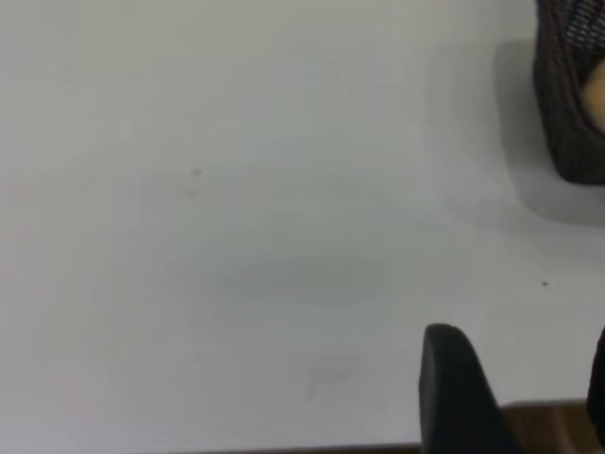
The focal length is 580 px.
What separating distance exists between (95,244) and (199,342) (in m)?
0.123

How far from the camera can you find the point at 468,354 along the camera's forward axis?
0.110m

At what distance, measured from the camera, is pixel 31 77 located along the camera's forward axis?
1.813ft

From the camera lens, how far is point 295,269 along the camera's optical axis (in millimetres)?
466

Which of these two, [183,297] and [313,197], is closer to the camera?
[183,297]

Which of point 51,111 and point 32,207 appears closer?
point 32,207

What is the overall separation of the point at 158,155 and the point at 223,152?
2.26 inches

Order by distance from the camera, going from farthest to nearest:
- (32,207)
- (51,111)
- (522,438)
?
(51,111) > (32,207) > (522,438)

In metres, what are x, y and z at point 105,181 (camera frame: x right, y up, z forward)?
(-0.175, 0.046, 0.503)

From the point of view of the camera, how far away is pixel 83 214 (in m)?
0.489

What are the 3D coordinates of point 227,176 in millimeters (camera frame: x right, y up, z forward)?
(-71, 50, 504)

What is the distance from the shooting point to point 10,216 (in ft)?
1.605

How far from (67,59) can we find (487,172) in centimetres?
40.7

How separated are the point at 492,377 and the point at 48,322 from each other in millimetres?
337

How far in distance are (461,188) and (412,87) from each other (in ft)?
0.375

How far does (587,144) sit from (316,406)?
0.898ft

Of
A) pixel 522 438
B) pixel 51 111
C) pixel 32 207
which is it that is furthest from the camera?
pixel 51 111

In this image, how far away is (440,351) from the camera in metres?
0.110

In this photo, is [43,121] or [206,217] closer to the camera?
[206,217]

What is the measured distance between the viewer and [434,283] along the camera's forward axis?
45.9cm

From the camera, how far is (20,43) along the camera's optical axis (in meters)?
0.570

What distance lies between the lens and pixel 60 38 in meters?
0.573

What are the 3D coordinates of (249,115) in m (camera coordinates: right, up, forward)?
(-0.055, 0.108, 0.531)
